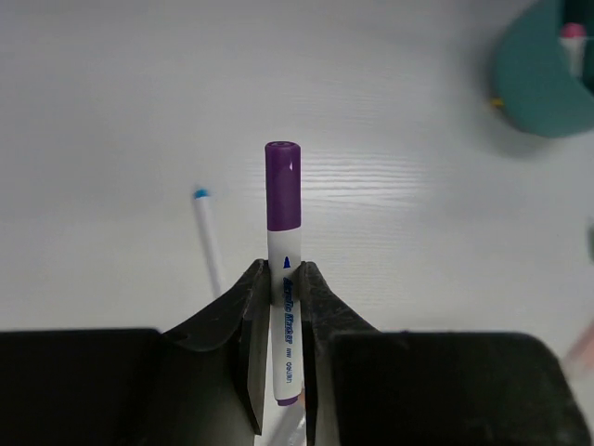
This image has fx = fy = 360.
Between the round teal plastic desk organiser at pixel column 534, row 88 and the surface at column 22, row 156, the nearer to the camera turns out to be the surface at column 22, row 156.
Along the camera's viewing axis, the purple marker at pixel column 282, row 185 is 12.3 cm out.
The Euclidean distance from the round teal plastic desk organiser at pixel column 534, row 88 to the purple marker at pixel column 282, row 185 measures 33.5 cm.
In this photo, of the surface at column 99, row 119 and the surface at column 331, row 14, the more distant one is the surface at column 331, row 14.
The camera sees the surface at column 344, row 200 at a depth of 34.5 cm.
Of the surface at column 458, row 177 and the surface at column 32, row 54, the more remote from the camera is the surface at column 458, row 177.
